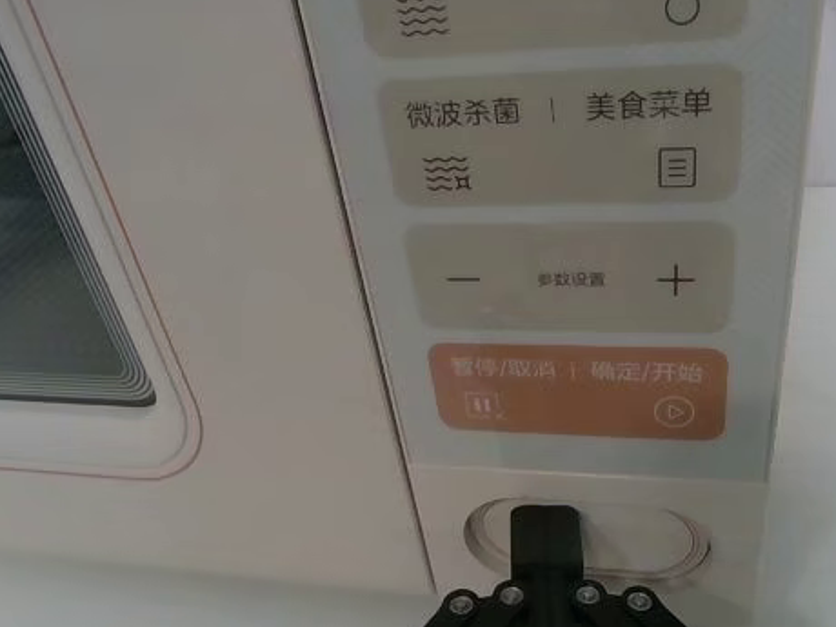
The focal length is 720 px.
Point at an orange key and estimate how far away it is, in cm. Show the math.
Location: (578, 389)
Edges: (434, 389), (727, 395)
Span in the image = √((727 − 434)² + (395 − 389)²) = 293 px
True span ≈ 5.9 cm
Depth = focal length × true span ÷ span in the image = 720 × 5.9 ÷ 293 = 14.5 cm
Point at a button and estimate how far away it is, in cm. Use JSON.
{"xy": [644, 544], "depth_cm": 16.5}
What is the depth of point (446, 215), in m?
0.129
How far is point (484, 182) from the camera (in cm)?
12.5
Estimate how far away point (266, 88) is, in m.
0.123
